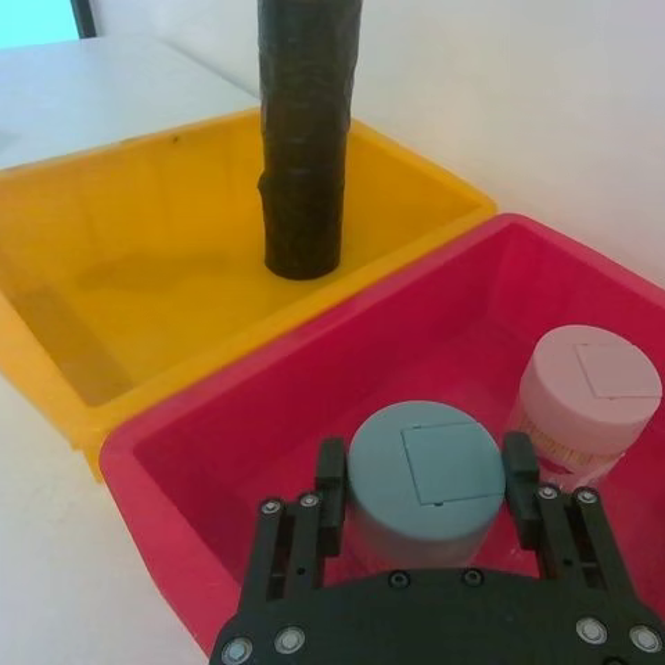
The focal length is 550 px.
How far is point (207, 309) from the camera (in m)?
0.312
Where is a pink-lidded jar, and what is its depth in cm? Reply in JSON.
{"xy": [590, 391], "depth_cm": 19.4}
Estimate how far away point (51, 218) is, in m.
0.286
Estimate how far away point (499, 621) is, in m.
0.102
